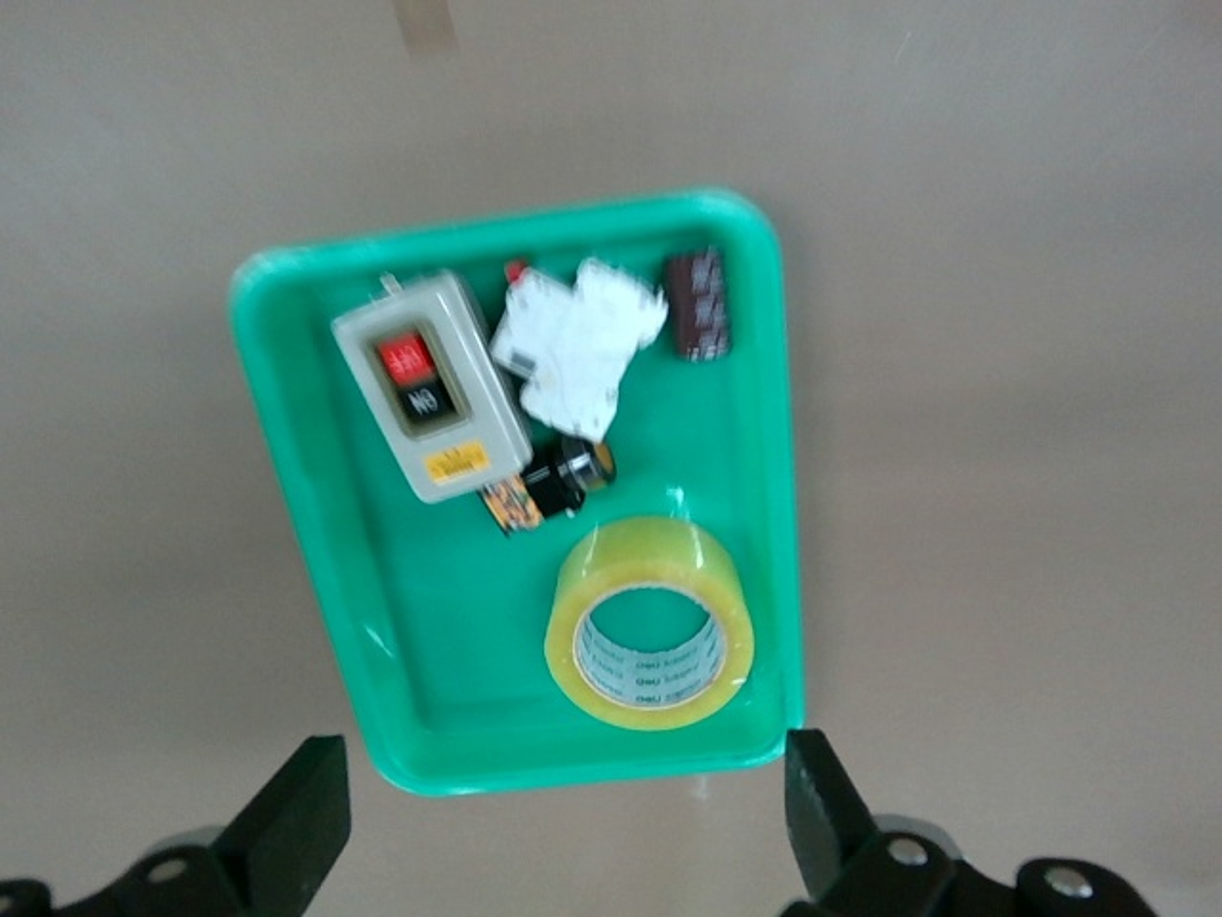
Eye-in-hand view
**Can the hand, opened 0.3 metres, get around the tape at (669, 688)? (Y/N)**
Y

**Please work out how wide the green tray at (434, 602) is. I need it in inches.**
10.4 inches

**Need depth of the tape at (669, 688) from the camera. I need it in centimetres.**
42.0 centimetres

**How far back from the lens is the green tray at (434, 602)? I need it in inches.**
17.3 inches

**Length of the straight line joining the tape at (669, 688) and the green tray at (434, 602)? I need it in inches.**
5.8 inches

